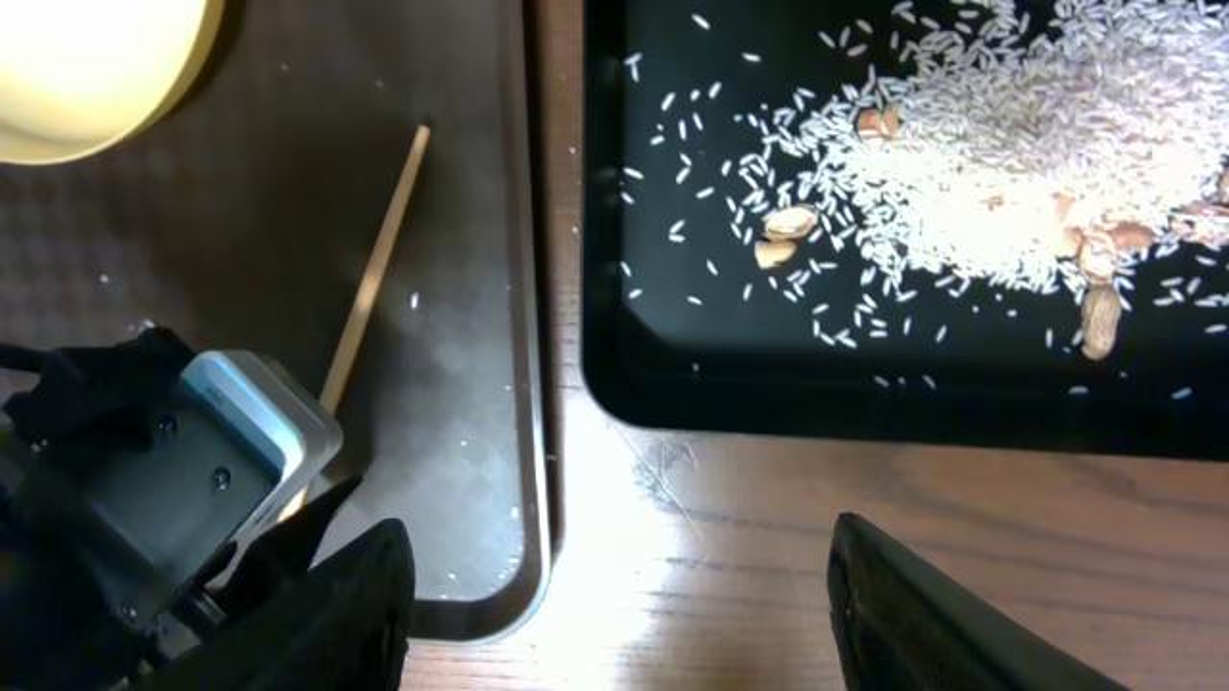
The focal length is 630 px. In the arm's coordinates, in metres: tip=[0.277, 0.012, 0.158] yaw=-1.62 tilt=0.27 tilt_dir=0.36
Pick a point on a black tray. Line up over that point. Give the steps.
Black tray: pixel (719, 365)
Spot straight below the gripper: (656, 354)
Error right in the image ≈ 0.026 m
Error up in the image ≈ -0.004 m
Image right, in the arm's axes = (cos(yaw), sin(yaw)) = (cos(-1.62), sin(-1.62)) = (-0.049, -0.999)
Image up, in the arm's axes = (-sin(yaw), cos(yaw)) = (0.999, -0.049)
Move = error right · image right + error up · image up = 0.026 · (-0.049, -0.999) + (-0.004) · (0.999, -0.049) = (-0.005, -0.026) m
Goal = tip + move = (0.277, 0.012) + (-0.005, -0.026) = (0.272, -0.014) m
Distance to move = √((-0.005)² + (-0.026)²) = 0.026 m
Lined up before the move (within 0.02 m)? 0.026 ≥ 0.02, so no
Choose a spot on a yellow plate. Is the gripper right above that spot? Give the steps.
Yellow plate: pixel (100, 56)
Spot straight below the gripper: (656, 354)
Error right in the image ≈ -0.234 m
Error up in the image ≈ 0.123 m
Image right, in the arm's axes = (cos(yaw), sin(yaw)) = (cos(-1.62), sin(-1.62)) = (-0.049, -0.999)
Image up, in the arm's axes = (-sin(yaw), cos(yaw)) = (0.999, -0.049)
Move = error right · image right + error up · image up = -0.234 · (-0.049, -0.999) + 0.123 · (0.999, -0.049) = (0.134, 0.228) m
Goal = tip + move = (0.277, 0.012) + (0.134, 0.228) = (0.411, 0.240) m
Distance to move = √(0.134² + 0.228²) = 0.264 m
Lined up (within 0.02 m)? 0.264 ≥ 0.02, so no
